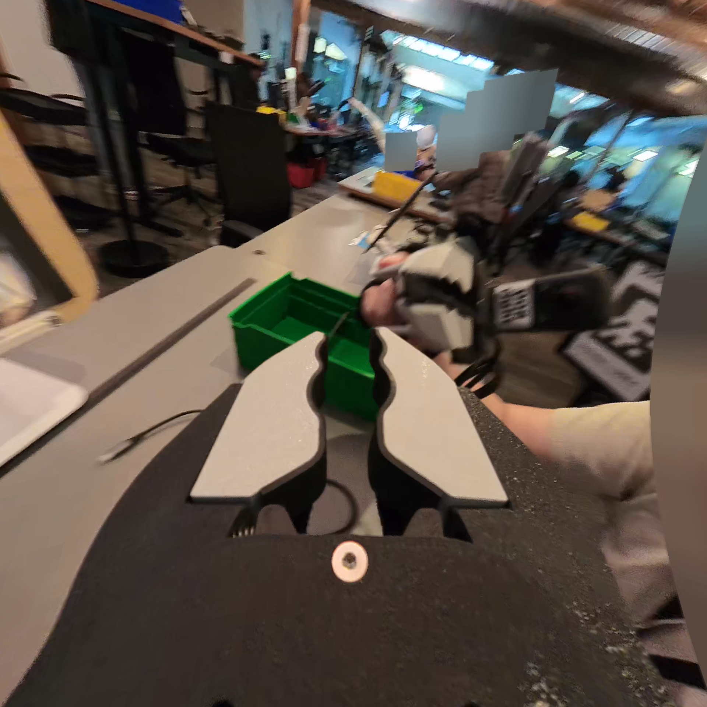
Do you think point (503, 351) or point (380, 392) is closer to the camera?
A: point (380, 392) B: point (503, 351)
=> A
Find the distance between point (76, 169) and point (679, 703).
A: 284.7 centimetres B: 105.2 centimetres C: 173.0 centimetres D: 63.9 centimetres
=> A
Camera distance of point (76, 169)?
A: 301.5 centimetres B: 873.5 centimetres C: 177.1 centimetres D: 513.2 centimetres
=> C
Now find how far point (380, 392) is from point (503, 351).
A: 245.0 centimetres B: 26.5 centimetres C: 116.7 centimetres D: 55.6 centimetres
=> A
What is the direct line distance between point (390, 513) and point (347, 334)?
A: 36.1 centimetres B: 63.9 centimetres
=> A
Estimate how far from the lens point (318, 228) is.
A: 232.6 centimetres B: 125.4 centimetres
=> B
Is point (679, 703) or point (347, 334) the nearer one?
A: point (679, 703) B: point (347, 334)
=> A
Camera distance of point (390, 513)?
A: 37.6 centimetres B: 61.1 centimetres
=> A
